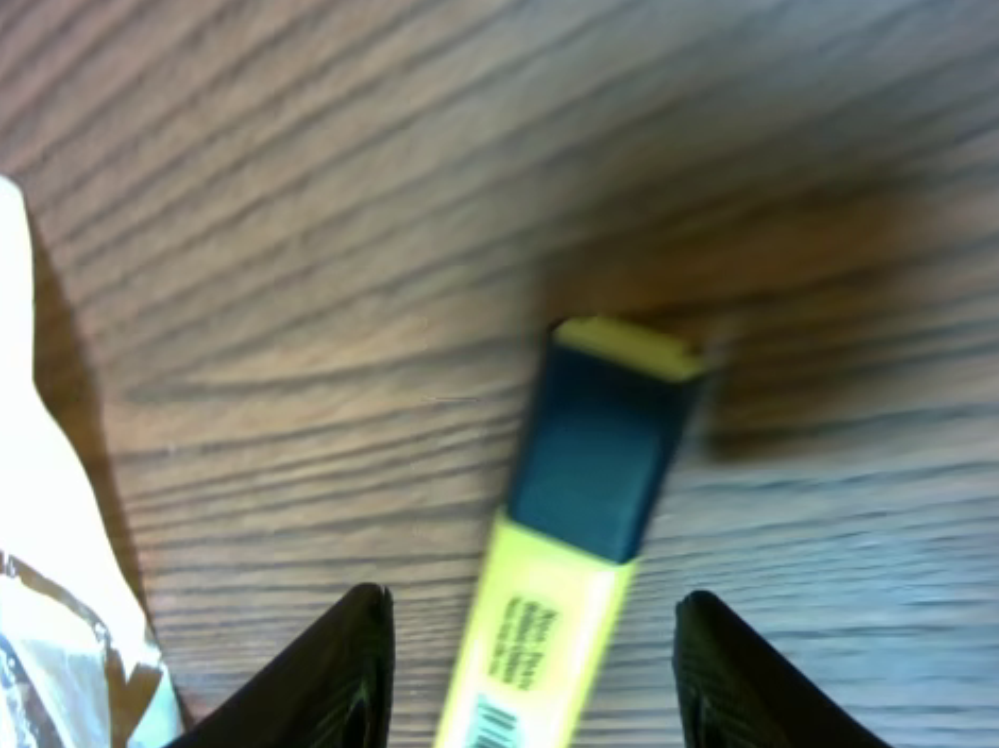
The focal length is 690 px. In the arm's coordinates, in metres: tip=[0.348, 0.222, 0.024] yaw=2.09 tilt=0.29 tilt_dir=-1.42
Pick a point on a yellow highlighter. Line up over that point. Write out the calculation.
Yellow highlighter: at (615, 398)
Where the gripper would land: (560, 577)
Gap right in the image: about 0.007 m
Gap up in the image: about 0.029 m
Image right, in the arm's axes = (cos(yaw), sin(yaw)) = (cos(2.09), sin(2.09)) = (-0.496, 0.868)
Image up, in the arm's axes = (-sin(yaw), cos(yaw)) = (-0.868, -0.496)
Move = gap right * image right + gap up * image up = 0.007 * (-0.496, 0.868) + 0.029 * (-0.868, -0.496) = (-0.029, -0.008) m
Goal = tip + move = (0.348, 0.222) + (-0.029, -0.008) = (0.319, 0.214) m
Length of the move = sqrt((-0.029)^2 + (-0.008)^2) = 0.030 m
Lined up before moving (within 0.02 m)? 0.030 >= 0.02, so no
